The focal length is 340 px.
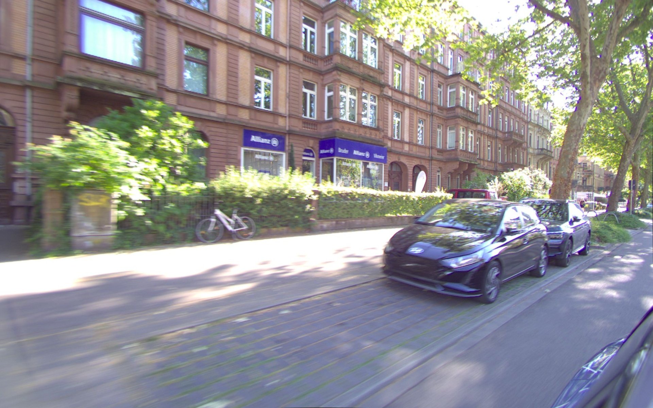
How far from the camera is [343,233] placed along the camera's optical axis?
12026 millimetres

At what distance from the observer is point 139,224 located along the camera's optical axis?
8266mm

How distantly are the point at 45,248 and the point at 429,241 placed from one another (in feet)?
25.0

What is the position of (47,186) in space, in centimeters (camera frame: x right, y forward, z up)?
(-556, 684, 27)

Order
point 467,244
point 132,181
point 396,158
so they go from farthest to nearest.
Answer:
point 396,158, point 132,181, point 467,244

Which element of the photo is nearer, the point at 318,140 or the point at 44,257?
the point at 44,257

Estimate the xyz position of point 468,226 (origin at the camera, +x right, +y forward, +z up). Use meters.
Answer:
(2.36, 5.46, -0.41)

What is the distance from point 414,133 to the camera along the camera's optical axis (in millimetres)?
27770

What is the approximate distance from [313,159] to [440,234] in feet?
50.6

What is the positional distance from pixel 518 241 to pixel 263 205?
7173 millimetres

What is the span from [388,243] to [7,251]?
8163 mm

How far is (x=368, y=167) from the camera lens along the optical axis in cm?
2332

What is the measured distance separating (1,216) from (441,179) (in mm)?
29415

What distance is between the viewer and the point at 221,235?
9.81 m

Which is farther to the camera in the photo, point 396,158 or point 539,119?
point 539,119

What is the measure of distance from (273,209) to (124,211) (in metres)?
4.20

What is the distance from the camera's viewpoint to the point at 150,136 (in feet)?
30.7

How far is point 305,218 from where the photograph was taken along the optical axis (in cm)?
1210

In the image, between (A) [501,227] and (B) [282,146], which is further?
(B) [282,146]

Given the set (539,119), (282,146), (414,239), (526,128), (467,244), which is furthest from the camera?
(539,119)

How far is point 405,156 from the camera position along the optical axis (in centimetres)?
2696

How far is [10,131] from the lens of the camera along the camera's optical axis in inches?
446

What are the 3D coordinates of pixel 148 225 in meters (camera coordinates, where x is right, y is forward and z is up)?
(-4.29, 8.32, -0.60)
